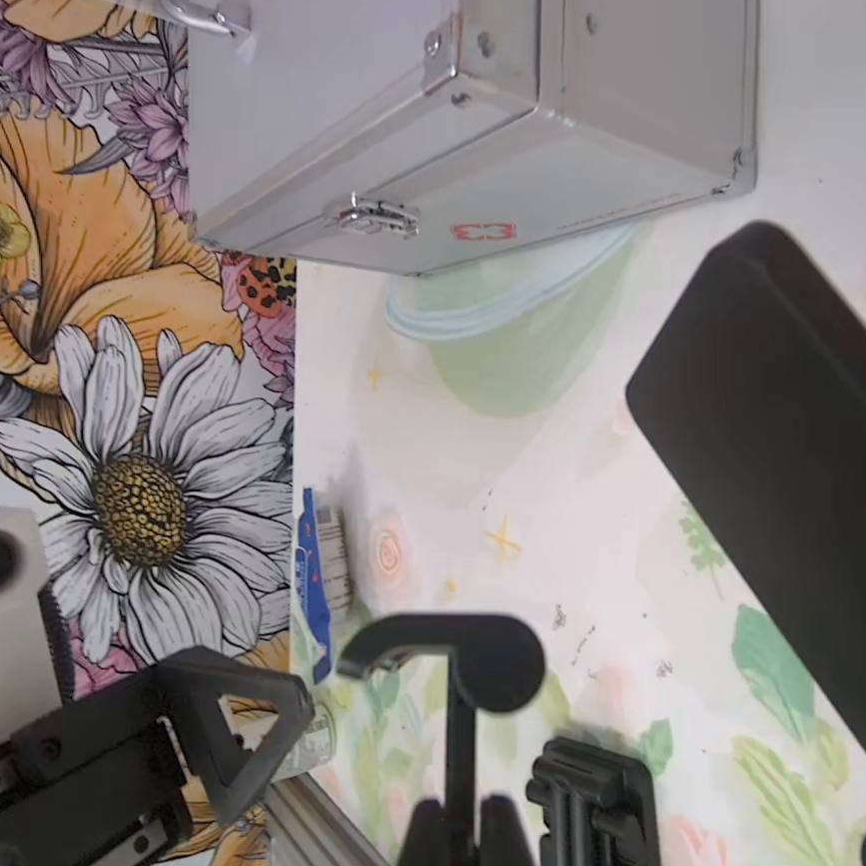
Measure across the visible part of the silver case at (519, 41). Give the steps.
Real span ~ 27.3 cm
Edges: (192, 41), (756, 41)
Span in pixels = 756 - 192 = 564 px
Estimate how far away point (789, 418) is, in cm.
12.4
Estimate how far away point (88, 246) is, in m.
0.585
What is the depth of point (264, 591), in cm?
71.2
